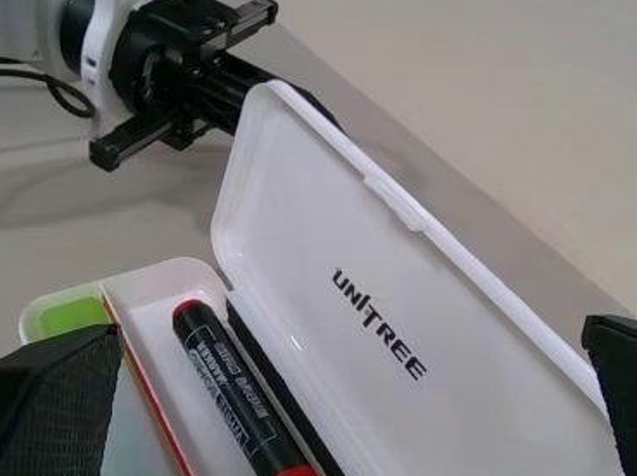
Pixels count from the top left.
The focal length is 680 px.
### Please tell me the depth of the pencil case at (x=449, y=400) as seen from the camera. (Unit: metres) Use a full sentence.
The pencil case at (x=449, y=400) sits 0.208 metres from the camera.

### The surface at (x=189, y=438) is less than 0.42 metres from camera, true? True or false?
True.

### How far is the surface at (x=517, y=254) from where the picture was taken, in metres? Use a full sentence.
Seen from the camera, the surface at (x=517, y=254) lies at a depth of 0.370 metres.

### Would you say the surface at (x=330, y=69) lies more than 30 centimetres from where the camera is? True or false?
True.

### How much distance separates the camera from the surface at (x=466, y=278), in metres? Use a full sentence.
From where the picture was taken, the surface at (x=466, y=278) is about 0.198 metres away.

